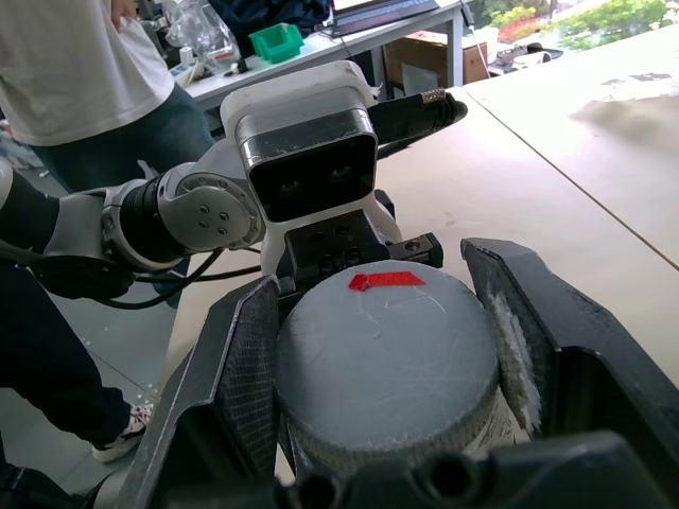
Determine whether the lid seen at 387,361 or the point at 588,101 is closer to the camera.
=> the lid seen at 387,361
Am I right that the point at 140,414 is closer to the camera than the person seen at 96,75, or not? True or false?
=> false
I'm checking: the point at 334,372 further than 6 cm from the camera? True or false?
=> true
